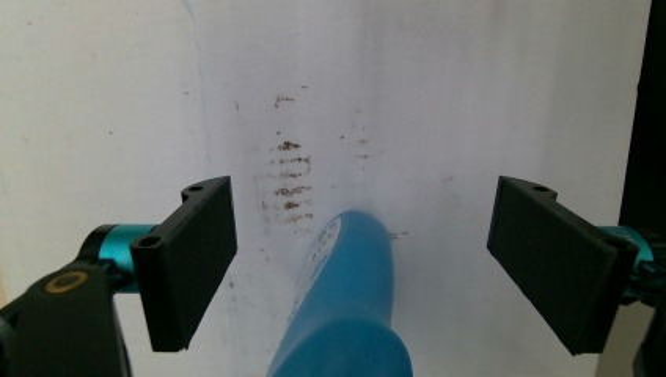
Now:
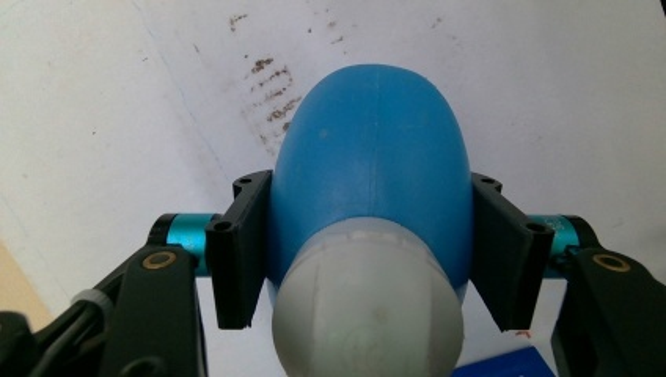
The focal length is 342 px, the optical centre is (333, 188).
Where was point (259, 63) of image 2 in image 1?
[288, 144]
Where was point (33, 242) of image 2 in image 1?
[9, 200]
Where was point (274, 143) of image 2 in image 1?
[271, 213]
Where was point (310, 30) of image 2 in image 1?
[342, 138]
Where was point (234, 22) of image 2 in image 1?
[280, 101]
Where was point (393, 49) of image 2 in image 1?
[404, 184]
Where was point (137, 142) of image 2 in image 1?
[148, 158]
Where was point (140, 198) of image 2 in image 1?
[131, 206]
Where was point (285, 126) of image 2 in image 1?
[287, 204]
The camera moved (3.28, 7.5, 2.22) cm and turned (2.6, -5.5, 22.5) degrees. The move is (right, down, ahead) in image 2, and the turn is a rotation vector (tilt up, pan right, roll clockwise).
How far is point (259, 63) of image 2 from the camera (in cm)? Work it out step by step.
In image 1: (288, 144)
Lens distortion: small
Corrected for the turn = (288, 144) rotated by (-2.6, 5.5, -22.5) degrees = (310, 174)
Parallax in y = 174 - 63 = 111 px
Pixels from centre = 174 - 188 = -14 px
Depth = (focal length * move down - pixels from centre * move ahead) / parallax = (342 * 7.5 - (-14) * 2.22) / 111 = (2565 - (-31.08)) / 111 = 2596.08 / 111 = 23.4 cm
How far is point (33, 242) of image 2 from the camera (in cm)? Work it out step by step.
In image 1: (9, 200)
Lens distortion: small
Corrected for the turn = (9, 200) rotated by (-2.6, 5.5, -22.5) degrees = (92, 323)
Parallax in y = 323 - 242 = 81 px
Pixels from centre = 323 - 188 = 135 px
Depth = (focal length * move down - pixels from centre * move ahead) / parallax = (342 * 7.5 - 135 * 2.22) / 81 = (2565 - 299.7) / 81 = 2265.3 / 81 = 28.0 cm
